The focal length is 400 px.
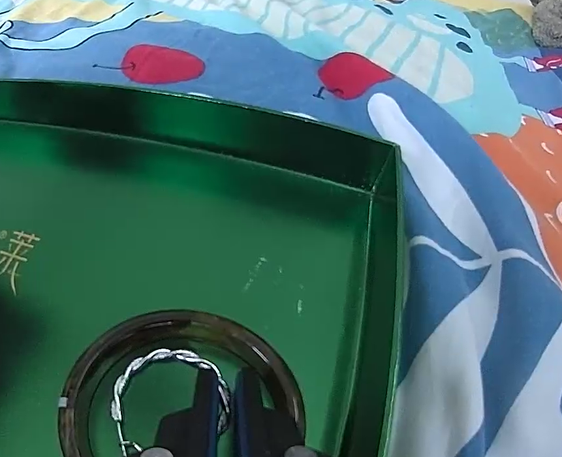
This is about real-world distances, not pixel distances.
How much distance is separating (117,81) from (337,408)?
0.234 meters

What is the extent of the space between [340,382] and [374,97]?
17.4 centimetres

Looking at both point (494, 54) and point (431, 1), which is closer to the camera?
point (494, 54)

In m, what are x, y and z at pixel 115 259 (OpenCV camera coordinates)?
(-0.067, 0.012, 0.152)

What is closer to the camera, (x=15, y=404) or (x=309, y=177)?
(x=15, y=404)

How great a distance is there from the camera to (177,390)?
0.395 ft

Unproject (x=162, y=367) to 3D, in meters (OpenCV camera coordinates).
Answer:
(-0.039, 0.047, 0.125)

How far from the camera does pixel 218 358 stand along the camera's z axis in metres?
0.130

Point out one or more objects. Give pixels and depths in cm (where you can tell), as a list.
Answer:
- dark glass bangle (180,321)
- tray floor (167,199): 17.7 cm
- twisted silver bangle (160,356)

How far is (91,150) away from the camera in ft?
0.628

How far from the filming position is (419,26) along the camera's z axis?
1.477 feet

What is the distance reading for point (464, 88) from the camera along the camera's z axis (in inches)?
12.72

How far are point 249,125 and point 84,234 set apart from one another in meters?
0.090

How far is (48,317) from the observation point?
0.130 metres

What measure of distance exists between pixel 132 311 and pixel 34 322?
0.039 metres

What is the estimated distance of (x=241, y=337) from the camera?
0.127 m

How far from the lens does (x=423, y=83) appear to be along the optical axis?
30.3 cm
